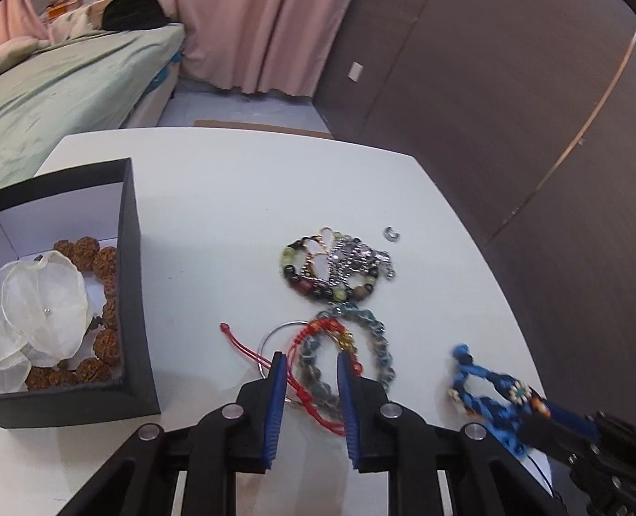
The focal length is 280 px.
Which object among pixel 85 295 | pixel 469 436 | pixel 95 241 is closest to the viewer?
pixel 469 436

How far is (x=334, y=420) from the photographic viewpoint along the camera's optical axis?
0.410 feet

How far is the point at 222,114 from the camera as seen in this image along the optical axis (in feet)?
4.062

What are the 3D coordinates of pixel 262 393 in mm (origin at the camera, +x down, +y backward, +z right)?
(45, -86, -19)

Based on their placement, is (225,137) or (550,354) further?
(550,354)

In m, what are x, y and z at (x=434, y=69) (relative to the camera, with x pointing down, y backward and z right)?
(-0.618, -0.704, 0.371)

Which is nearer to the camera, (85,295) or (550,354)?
(85,295)

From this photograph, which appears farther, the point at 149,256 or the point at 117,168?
the point at 149,256

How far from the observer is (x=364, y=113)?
1094 millimetres

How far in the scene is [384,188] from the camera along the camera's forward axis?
0.280 metres

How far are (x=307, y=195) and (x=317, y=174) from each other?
0.122ft

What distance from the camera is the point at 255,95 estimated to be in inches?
58.89

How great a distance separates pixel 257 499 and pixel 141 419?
0.065 meters

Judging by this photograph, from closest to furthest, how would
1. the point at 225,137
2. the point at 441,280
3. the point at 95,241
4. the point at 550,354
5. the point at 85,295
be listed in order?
1. the point at 85,295
2. the point at 95,241
3. the point at 441,280
4. the point at 225,137
5. the point at 550,354

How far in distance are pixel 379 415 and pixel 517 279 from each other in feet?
2.030

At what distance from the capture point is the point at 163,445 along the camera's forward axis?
0.191ft

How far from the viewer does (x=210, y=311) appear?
144mm

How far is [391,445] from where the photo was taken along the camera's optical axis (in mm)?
63

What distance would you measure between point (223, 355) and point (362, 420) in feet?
0.277

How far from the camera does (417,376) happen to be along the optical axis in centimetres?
15.5

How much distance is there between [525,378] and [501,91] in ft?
2.243

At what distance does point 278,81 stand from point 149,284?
164.9 cm

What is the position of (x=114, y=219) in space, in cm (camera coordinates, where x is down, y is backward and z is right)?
(-2.6, -13.5, -12.0)
